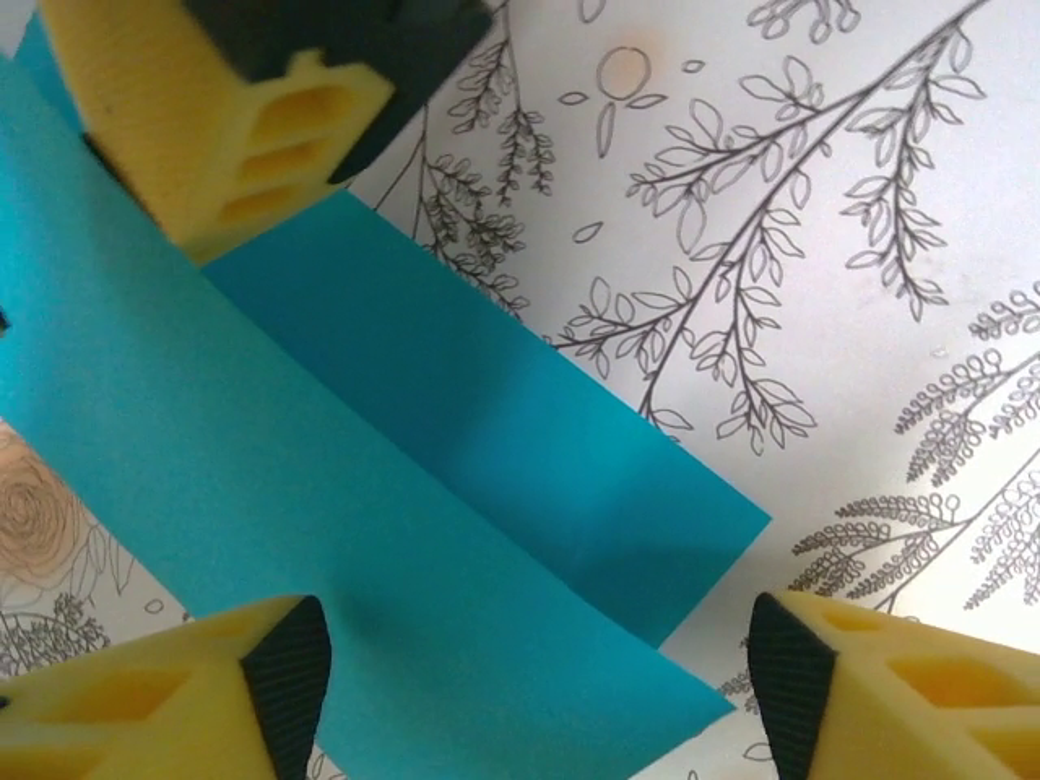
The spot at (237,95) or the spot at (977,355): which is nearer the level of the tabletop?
the spot at (977,355)
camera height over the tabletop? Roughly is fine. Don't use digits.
eleven centimetres
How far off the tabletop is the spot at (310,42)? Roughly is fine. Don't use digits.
seven centimetres
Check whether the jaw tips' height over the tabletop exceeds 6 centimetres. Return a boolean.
false
